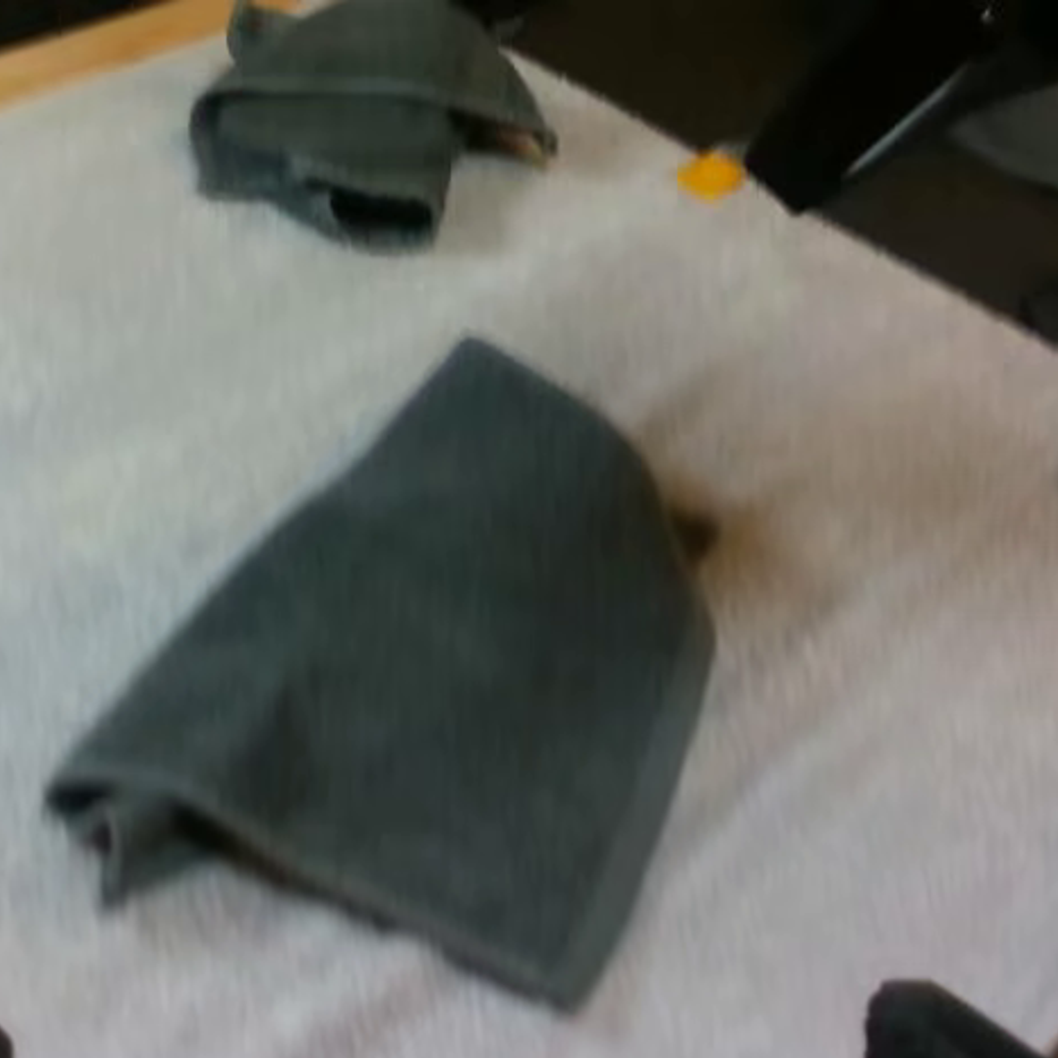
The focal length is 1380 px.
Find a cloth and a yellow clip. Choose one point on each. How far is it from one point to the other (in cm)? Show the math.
Cloth: at (343, 114), depth ≈ 64.1 cm
Yellow clip: at (717, 171), depth ≈ 68.5 cm
Difference across the image ≈ 18.4 cm
Depth difference = 68.5 - 64.1 = 4.4 cm
Distance = √(difference across the image² + depth difference²) = √(18.4² + 4.4²) = 18.9 cm
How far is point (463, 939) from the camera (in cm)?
39.9
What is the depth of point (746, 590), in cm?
50.3
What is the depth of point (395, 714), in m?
0.429
